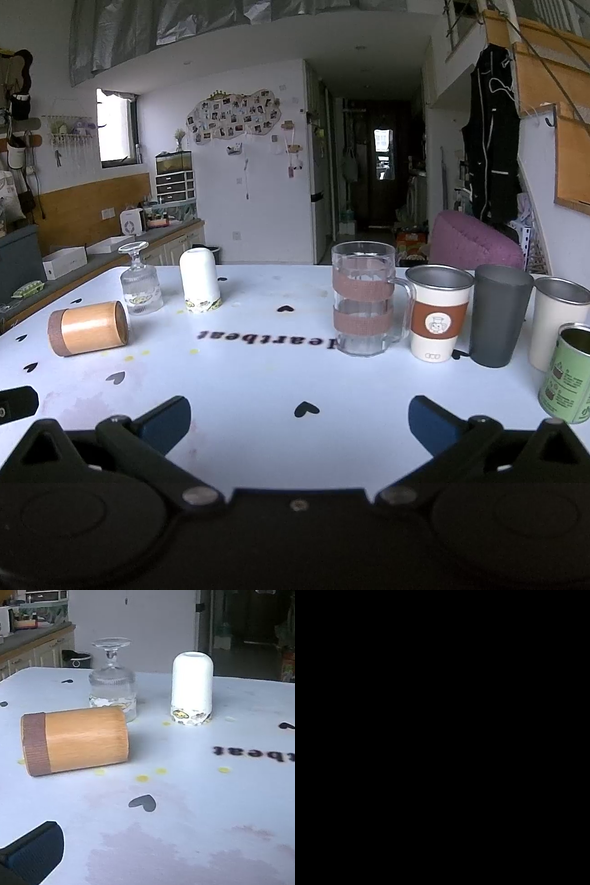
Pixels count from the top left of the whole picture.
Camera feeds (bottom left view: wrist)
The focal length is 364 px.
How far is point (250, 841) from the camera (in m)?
0.30
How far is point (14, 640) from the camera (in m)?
2.17
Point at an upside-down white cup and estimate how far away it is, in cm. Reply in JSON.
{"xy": [191, 689], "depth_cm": 50.3}
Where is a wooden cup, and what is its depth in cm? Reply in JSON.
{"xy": [75, 740], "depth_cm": 36.6}
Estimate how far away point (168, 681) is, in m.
0.70
